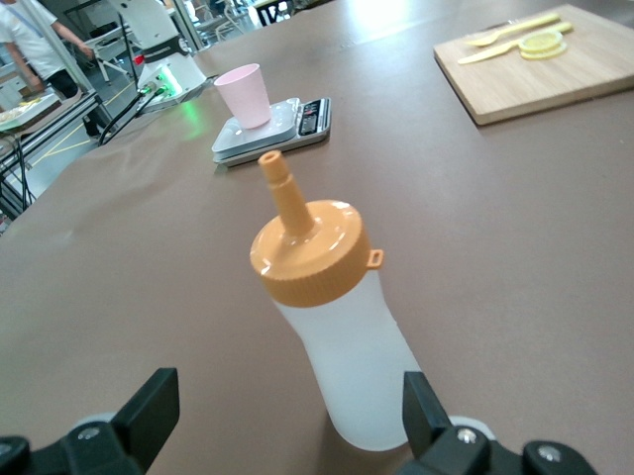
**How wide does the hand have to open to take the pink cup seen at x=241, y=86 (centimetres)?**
6.5 cm

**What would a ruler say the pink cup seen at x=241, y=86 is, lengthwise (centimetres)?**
10.3 cm

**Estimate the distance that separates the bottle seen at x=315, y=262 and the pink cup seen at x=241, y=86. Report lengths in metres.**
0.509 m

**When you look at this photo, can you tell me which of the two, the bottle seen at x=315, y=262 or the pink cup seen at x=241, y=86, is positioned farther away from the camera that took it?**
the pink cup

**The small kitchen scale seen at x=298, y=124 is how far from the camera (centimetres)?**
63.7 cm

